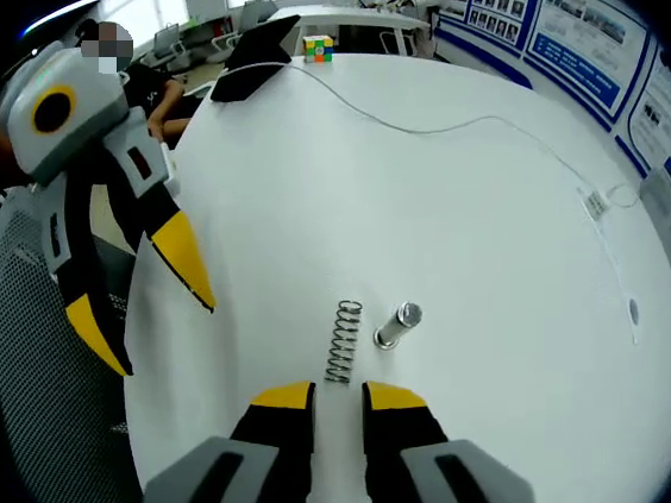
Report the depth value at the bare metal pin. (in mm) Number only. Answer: 109
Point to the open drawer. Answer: Not in view
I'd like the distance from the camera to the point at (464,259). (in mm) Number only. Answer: 183
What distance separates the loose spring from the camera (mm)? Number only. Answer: 152
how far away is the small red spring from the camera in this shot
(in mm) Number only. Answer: No small red spring in this image
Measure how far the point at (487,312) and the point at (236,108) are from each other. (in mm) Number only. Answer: 400
